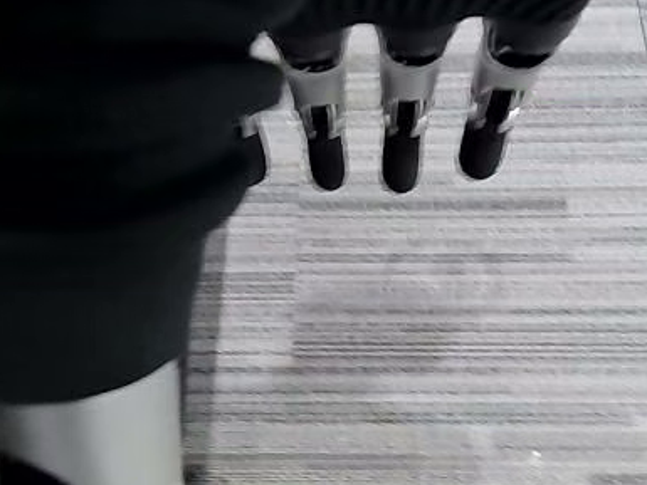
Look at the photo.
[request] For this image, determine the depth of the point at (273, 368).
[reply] Depth: 585 mm.
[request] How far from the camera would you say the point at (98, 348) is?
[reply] Approximately 64 mm.
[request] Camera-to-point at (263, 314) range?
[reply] 610 mm.
